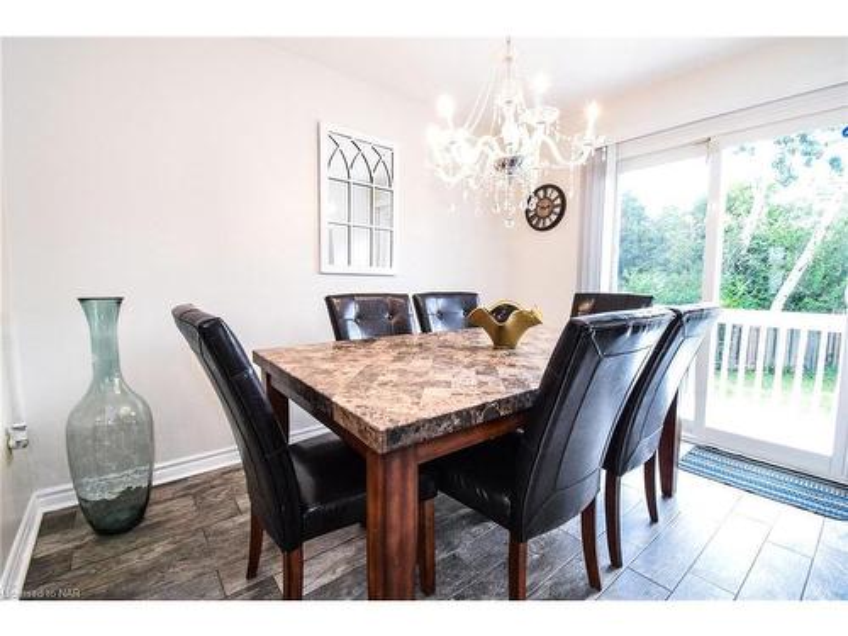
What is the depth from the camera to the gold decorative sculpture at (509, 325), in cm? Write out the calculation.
Edges: (468, 321), (542, 321)
Actual size parallel to the image plane ~ 33.5 cm
Size in the image = 542 - 468 = 74 px
Focal length ~ 370 px
Depth = focal length * actual size / size in the image = 370 * 33.5 / 74 = 167.5 cm
